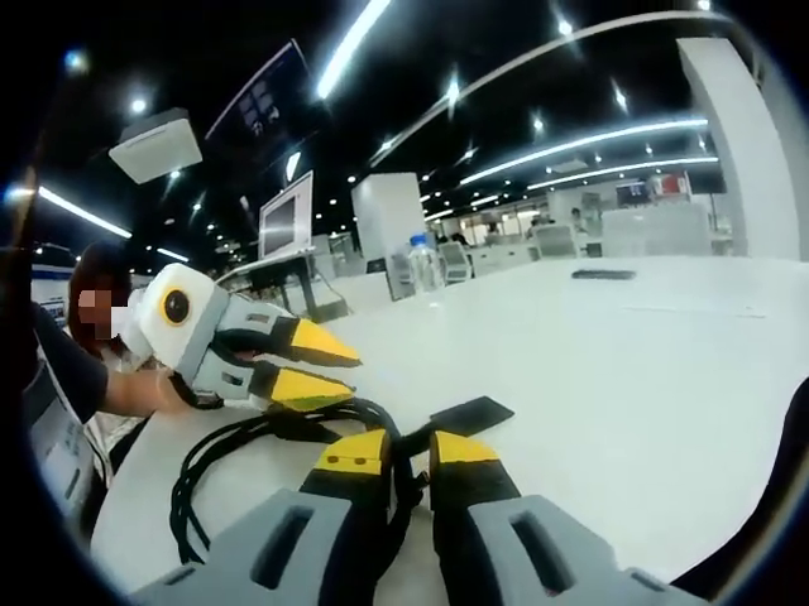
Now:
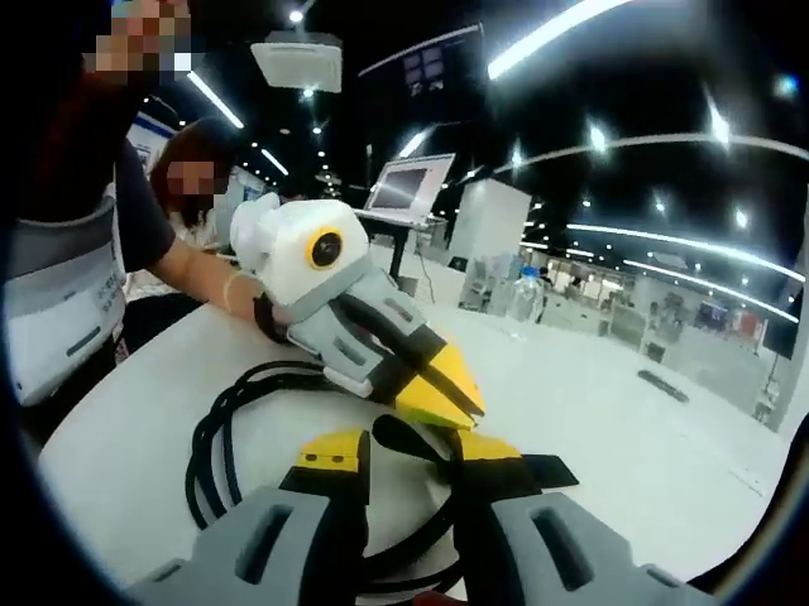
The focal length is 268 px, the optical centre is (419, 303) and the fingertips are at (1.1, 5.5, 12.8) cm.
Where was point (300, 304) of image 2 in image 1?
[185, 361]
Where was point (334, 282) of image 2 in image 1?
[201, 327]
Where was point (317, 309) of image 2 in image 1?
[203, 358]
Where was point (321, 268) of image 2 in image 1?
[182, 323]
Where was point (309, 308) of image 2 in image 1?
[195, 361]
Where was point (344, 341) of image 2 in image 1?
[228, 372]
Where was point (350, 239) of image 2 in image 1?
[191, 286]
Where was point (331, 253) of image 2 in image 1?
[181, 306]
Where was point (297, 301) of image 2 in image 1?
[181, 359]
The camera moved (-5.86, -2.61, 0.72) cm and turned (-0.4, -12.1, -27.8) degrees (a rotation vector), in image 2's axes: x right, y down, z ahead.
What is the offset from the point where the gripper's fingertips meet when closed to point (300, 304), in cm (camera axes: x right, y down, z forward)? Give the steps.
In image 1: (185, 361)
Lens distortion: too large to triangulate
Estimated depth ≈ 14.4 cm
Right of the camera ≈ -6.9 cm
Down from the camera ≈ 0.1 cm
Offset = (right, down, depth) − fingertips = (-6.9, 0.1, 14.4) − (1.1, 5.5, 12.8) = (-8.0, -5.4, 1.6) cm
Would closing now pinch that exact spot? no
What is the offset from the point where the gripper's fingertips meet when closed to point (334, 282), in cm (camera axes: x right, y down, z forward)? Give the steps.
In image 1: (201, 327)
Lens distortion: too large to triangulate
Estimated depth ≈ 15.1 cm
Right of the camera ≈ -5.0 cm
Down from the camera ≈ -1.3 cm
Offset = (right, down, depth) − fingertips = (-5.0, -1.3, 15.1) − (1.1, 5.5, 12.8) = (-6.1, -6.8, 2.3) cm
Would closing now pinch that exact spot? no
